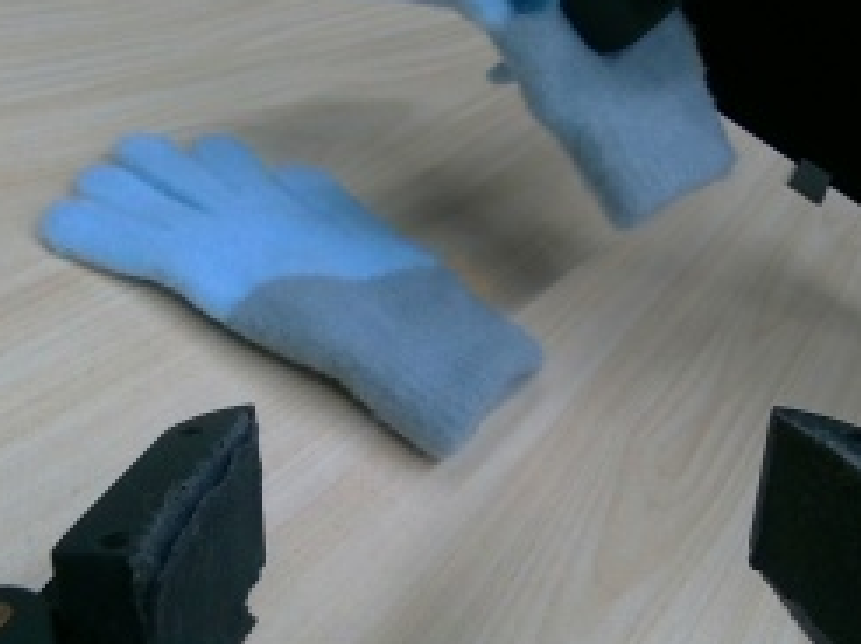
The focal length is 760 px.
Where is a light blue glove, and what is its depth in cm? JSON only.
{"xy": [257, 239], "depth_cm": 20.8}
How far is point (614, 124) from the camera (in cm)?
19.2
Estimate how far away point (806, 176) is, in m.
0.428
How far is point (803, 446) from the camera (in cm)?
9.0
